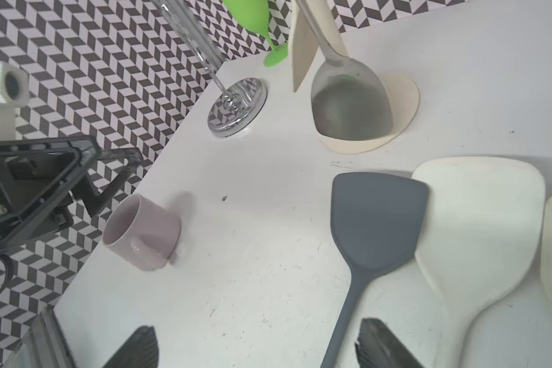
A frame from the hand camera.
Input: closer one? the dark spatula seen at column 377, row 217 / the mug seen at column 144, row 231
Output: That would be the dark spatula.
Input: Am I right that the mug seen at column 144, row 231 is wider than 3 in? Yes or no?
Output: yes
